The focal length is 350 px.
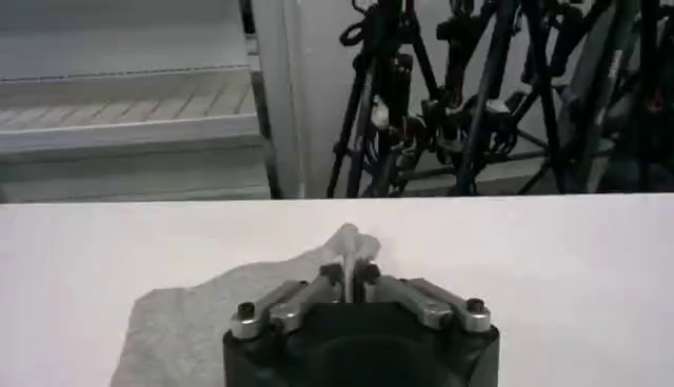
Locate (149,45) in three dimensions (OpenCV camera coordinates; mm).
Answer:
(-438, -352, 787)

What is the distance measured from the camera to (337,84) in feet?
3.72

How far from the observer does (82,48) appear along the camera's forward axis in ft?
2.56

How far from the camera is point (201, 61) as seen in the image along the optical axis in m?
0.72

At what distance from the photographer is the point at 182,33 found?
0.86m

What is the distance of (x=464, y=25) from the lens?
726 millimetres

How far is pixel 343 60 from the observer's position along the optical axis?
108.7 centimetres

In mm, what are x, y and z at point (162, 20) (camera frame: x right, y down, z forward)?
(-456, -459, 882)

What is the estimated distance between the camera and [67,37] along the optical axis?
2.794 feet

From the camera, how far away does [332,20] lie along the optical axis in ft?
3.40

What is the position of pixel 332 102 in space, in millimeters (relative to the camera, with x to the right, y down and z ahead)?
(-30, -325, 1163)

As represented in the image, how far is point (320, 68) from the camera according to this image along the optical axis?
111.0 cm
